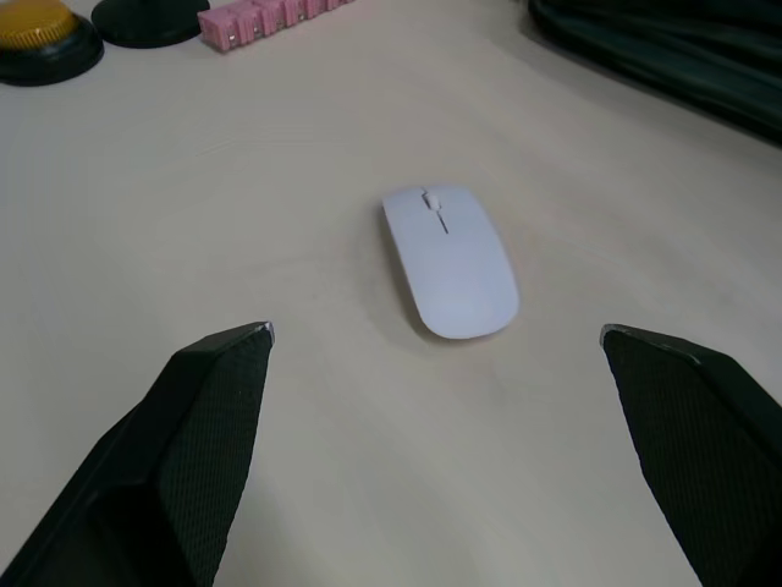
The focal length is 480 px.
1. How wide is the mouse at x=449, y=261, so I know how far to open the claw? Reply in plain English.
Width-wise, the mouse at x=449, y=261 comes in at 5.7 cm.
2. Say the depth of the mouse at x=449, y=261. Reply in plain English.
The range from the camera to the mouse at x=449, y=261 is 26.0 cm.
